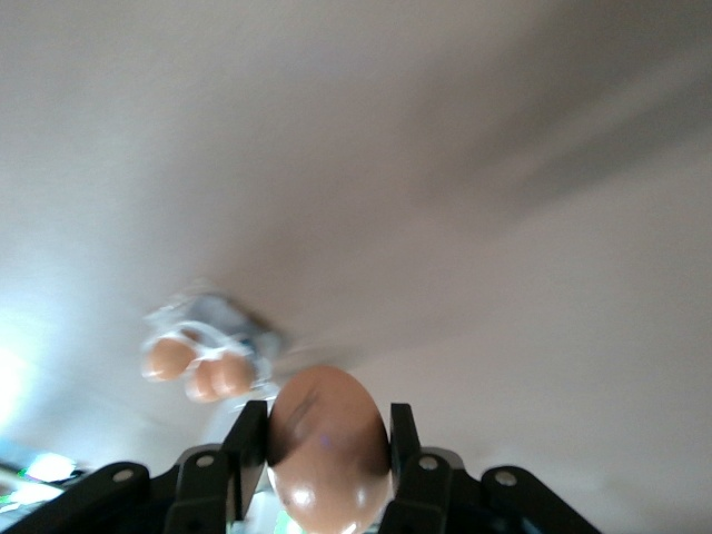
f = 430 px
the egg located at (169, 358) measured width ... 3.5 centimetres
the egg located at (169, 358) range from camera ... 38.4 centimetres
